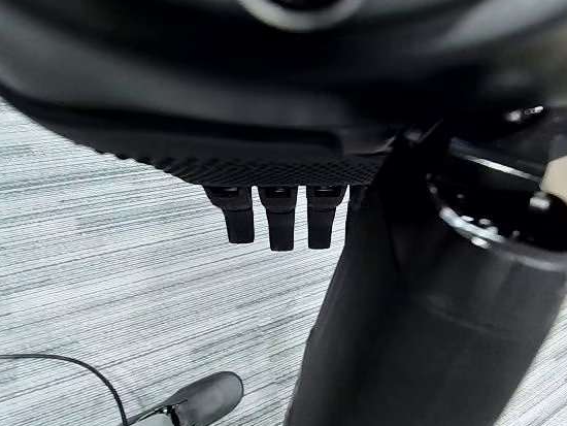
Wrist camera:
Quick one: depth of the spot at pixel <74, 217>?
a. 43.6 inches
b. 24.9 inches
b.
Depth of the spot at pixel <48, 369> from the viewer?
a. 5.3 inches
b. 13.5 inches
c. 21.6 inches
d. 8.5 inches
c.
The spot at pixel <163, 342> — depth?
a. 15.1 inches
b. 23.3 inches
b.
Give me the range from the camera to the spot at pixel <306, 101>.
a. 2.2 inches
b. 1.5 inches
a.
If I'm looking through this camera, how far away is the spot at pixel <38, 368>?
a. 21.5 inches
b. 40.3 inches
a.
